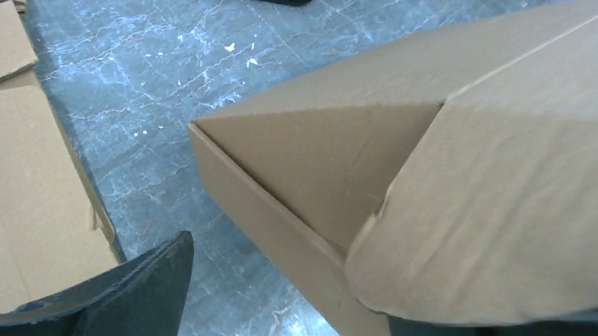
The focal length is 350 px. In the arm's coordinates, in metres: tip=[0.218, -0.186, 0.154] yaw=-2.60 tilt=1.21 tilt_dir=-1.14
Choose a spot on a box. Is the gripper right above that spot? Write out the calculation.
Box: at (26, 246)
Going straight down, the gripper lands at: (233, 269)
Gap right in the picture ≈ -0.139 m
Gap up in the picture ≈ 0.010 m
Picture right, in the arm's axes = (cos(yaw), sin(yaw)) = (cos(-2.60), sin(-2.60)) = (-0.857, -0.516)
Picture up, in the arm's axes = (-sin(yaw), cos(yaw)) = (0.516, -0.857)
Move = gap right * picture right + gap up * picture up = -0.139 * (-0.857, -0.516) + 0.010 * (0.516, -0.857) = (0.124, 0.063) m
Target = tip + move = (0.218, -0.186) + (0.124, 0.063) = (0.342, -0.123) m
Length of the move = sqrt(0.124^2 + 0.063^2) = 0.139 m
Lined up (within 0.02 m)? 0.139 >= 0.02, so no
